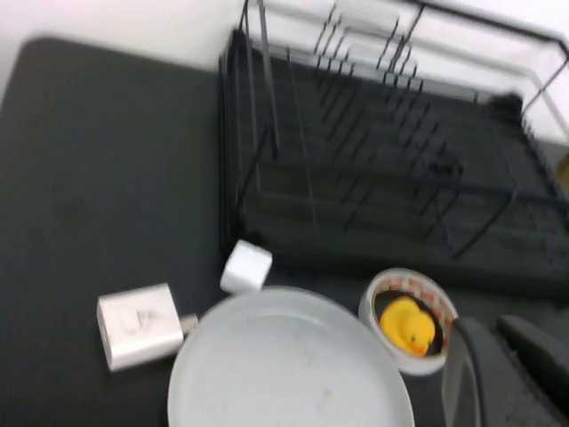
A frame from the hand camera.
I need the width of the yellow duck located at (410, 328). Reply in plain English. 5.1 centimetres or so.
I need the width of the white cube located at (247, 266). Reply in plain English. 3.6 centimetres or so.
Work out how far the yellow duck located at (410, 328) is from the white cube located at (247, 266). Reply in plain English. Looks like 15.4 centimetres.
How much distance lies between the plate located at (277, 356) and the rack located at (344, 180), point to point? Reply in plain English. Somewhere around 22.9 centimetres.
